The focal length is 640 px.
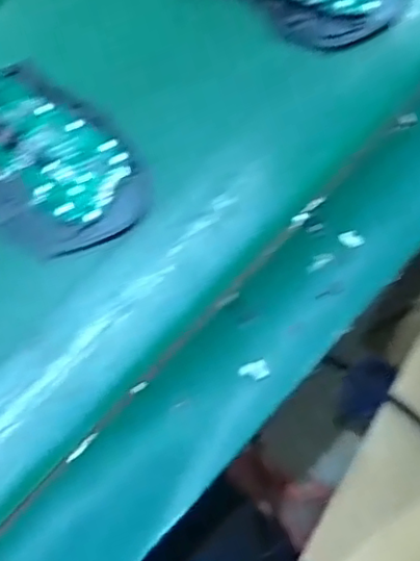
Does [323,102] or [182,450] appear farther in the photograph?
[323,102]

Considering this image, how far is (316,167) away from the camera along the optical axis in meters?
0.31

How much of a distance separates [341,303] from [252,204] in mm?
62

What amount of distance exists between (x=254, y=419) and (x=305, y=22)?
19.8 cm

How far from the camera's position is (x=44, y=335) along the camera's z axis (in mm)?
293

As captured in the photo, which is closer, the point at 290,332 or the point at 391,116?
the point at 290,332

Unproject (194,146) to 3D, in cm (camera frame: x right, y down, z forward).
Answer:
(-0.7, -6.4, 30.5)

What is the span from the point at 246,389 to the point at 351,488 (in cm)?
10.4

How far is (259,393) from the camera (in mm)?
285

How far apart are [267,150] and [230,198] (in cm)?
3.0

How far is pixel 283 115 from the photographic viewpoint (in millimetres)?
312

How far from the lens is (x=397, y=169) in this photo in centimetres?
31.2

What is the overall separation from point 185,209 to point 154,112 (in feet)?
0.17

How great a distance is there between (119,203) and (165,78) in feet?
0.22

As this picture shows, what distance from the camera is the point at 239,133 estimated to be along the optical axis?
30.8 centimetres

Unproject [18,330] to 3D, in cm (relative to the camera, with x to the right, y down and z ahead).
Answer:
(-8.8, 2.3, 29.1)

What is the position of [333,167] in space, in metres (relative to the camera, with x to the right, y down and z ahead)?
(0.060, -0.055, 0.310)

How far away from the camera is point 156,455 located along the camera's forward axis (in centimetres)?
28.3

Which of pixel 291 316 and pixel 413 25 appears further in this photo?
pixel 413 25

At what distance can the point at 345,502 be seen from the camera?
342 millimetres

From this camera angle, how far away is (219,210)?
0.989 ft
